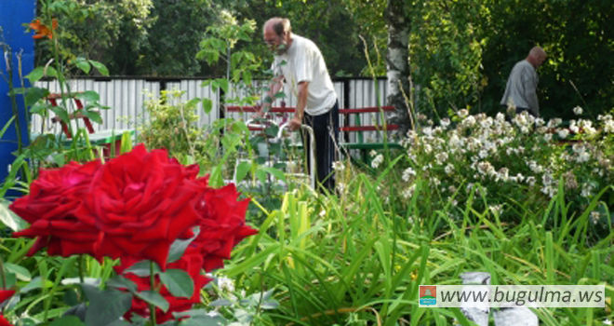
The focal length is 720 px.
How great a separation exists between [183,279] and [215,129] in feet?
6.63

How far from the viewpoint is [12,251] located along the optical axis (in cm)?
191

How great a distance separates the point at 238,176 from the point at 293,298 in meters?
0.90

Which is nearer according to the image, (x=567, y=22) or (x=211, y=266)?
(x=211, y=266)

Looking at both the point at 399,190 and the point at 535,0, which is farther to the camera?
the point at 535,0

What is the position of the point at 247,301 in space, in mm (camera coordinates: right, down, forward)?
(-107, 250, 1298)

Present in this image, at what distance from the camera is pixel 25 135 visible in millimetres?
3939

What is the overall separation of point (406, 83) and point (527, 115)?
7182 millimetres

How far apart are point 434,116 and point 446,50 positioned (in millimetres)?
1230

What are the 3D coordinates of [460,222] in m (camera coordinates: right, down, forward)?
(0.75, 0.29, 3.52)

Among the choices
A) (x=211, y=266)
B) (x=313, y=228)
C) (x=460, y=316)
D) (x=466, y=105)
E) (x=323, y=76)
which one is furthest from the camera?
(x=466, y=105)

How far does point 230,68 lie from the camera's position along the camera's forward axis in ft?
11.6

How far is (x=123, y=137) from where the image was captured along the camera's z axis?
2238 mm

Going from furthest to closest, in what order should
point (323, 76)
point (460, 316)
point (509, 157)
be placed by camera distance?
point (323, 76) > point (509, 157) > point (460, 316)

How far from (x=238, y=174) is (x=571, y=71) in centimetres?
1036

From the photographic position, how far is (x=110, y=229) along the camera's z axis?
0.82m

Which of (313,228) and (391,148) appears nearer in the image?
(313,228)

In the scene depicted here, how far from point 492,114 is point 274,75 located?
7871 mm

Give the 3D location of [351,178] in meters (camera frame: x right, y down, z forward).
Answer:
(0.23, 0.08, 3.79)

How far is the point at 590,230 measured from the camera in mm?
3371

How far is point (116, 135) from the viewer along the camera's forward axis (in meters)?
4.64

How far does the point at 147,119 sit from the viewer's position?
12.0m

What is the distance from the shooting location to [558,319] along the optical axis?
174 cm
